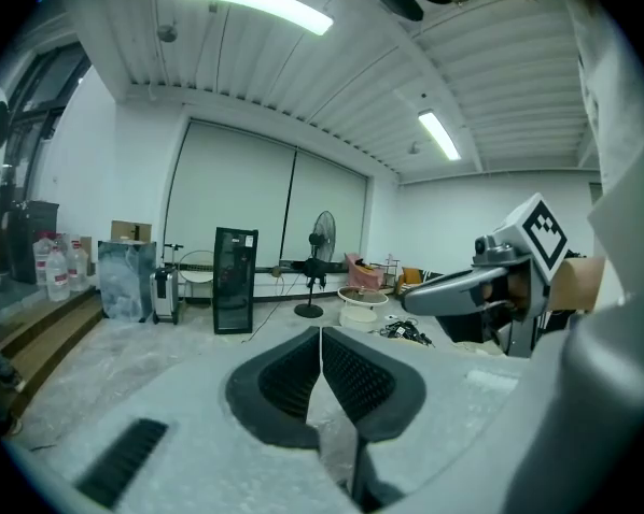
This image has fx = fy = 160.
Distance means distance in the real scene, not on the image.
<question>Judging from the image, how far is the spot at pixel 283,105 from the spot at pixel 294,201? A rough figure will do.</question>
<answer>1.6 m</answer>
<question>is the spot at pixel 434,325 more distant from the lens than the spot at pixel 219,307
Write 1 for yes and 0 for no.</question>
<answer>1</answer>
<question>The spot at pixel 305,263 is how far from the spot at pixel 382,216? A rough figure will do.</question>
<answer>It comes to 2.1 m.</answer>
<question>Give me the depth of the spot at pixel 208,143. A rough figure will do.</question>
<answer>1.8 m or so.</answer>
